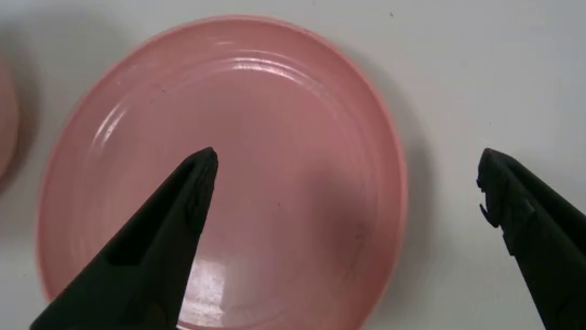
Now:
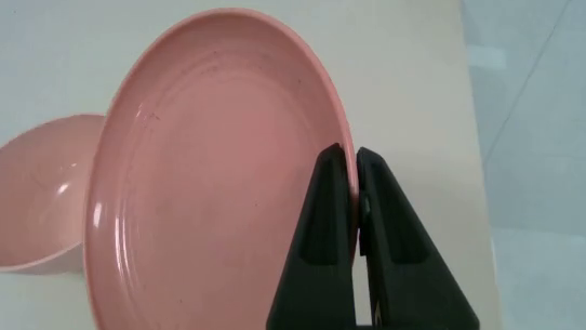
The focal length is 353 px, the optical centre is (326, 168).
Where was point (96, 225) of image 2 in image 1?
moved
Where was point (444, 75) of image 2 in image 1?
out of view
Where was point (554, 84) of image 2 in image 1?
out of view
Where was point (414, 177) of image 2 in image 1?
[497, 66]
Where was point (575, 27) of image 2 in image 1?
out of view
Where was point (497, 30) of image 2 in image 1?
out of view
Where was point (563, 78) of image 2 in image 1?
out of view
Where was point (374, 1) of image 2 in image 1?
out of view
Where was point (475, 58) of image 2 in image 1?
out of view
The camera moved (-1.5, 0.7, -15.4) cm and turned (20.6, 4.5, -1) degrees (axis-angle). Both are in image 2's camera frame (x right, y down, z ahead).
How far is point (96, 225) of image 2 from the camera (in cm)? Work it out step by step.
Same point in image 1: it moved, so can't triangulate
Estimated depth ≈ 18.2 cm
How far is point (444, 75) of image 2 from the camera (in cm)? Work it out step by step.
Same point in image 1: out of view, so can't triangulate
Estimated depth ≈ 41.0 cm
